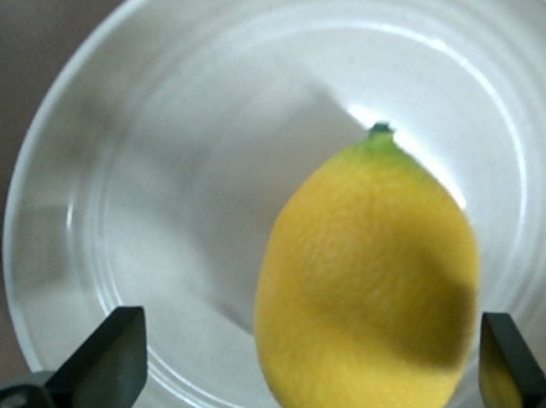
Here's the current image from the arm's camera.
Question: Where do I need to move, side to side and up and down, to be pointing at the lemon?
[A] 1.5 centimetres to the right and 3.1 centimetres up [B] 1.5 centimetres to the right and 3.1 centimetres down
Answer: A

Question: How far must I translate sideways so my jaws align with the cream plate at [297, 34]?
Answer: 0.6 centimetres to the left.

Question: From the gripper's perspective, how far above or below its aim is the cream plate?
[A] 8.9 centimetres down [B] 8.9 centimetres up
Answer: B

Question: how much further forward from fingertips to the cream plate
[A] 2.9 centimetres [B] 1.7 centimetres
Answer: B

